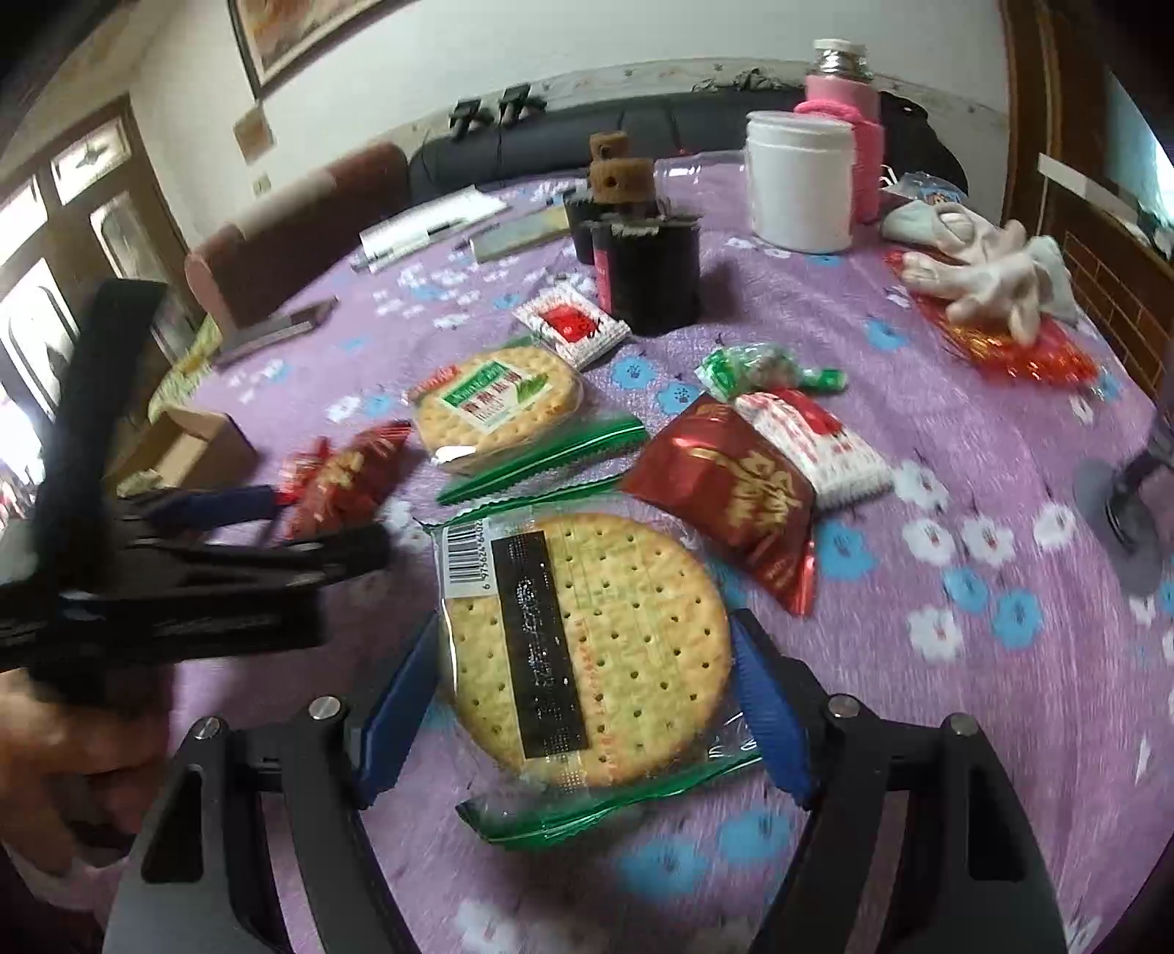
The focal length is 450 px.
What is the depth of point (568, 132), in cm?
104.3
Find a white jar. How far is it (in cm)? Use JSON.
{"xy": [800, 160], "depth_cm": 21.9}
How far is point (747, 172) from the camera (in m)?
0.263
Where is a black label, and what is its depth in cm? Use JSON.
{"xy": [552, 726], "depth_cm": 9.3}
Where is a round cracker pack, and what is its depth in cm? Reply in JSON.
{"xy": [495, 402], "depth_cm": 19.1}
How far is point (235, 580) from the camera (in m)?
0.096
